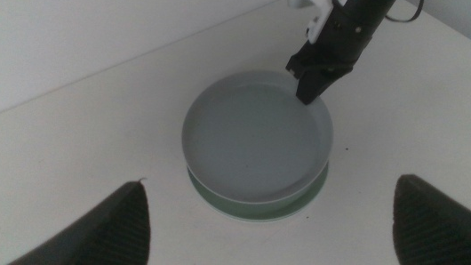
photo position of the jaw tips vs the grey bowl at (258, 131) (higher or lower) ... lower
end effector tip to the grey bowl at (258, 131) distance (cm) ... 39.9
